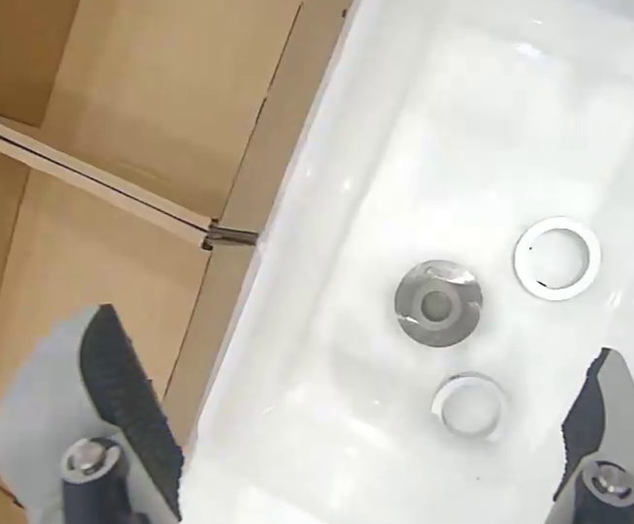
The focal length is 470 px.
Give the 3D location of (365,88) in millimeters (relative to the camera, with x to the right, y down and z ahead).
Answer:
(32, -111, 314)

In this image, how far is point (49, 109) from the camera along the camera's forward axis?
385 millimetres

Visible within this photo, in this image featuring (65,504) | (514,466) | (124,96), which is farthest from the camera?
(124,96)

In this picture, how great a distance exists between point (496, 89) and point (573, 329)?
0.16m

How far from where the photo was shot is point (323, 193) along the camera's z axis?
321 mm

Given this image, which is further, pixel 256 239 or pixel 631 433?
pixel 256 239

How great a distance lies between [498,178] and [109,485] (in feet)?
0.91

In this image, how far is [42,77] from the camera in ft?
1.23

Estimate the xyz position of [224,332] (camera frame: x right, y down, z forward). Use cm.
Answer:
(-6.5, 5.0, 32.7)

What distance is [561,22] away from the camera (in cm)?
28.0

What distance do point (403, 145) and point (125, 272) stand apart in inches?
8.88

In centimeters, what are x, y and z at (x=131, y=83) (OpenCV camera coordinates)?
(-13.5, -12.9, 36.5)

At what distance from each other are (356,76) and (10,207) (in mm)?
291

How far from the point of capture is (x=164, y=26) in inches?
14.04

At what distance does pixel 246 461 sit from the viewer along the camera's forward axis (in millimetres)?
249

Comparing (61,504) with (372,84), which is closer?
(61,504)

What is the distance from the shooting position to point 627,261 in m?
0.27

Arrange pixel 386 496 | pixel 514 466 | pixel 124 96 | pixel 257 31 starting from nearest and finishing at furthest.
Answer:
pixel 514 466
pixel 386 496
pixel 257 31
pixel 124 96

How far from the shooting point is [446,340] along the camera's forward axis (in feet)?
0.93

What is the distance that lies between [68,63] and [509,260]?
35.6 cm

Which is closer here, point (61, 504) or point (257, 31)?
point (61, 504)

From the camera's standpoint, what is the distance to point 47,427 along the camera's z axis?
0.08 metres

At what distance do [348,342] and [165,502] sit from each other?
0.793 feet
